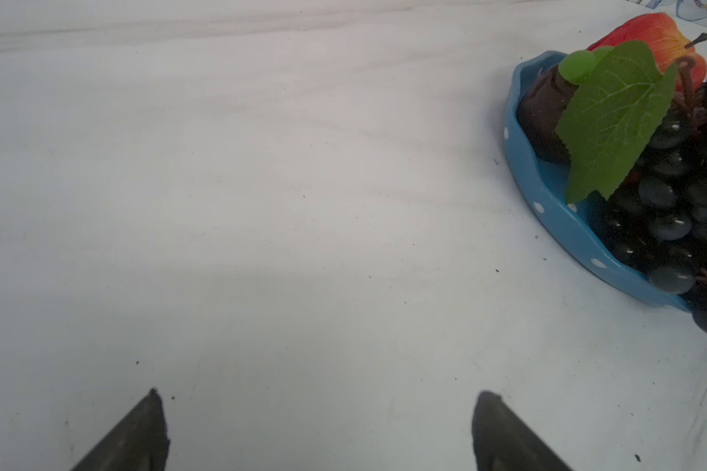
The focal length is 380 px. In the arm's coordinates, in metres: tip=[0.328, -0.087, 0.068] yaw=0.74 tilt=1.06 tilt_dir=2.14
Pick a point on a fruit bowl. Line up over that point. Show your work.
Fruit bowl: at (564, 218)
Going straight down, the gripper lands at: (277, 429)
Offset right in the picture ≈ 0.156 m
Offset up in the picture ≈ 0.100 m
Picture right, in the arm's axes = (cos(yaw), sin(yaw)) = (cos(0.74), sin(0.74)) = (0.738, 0.674)
Picture up, in the arm's axes = (-sin(yaw), cos(yaw)) = (-0.674, 0.738)
Move = offset right × picture right + offset up × picture up = 0.156 × (0.738, 0.674) + 0.100 × (-0.674, 0.738) = (0.048, 0.179) m
Target = tip + move = (0.328, -0.087) + (0.048, 0.179) = (0.376, 0.092) m
Distance to move = √(0.048² + 0.179²) = 0.185 m
Already lined up (within 0.02 m)? 0.185 ≥ 0.02, so no
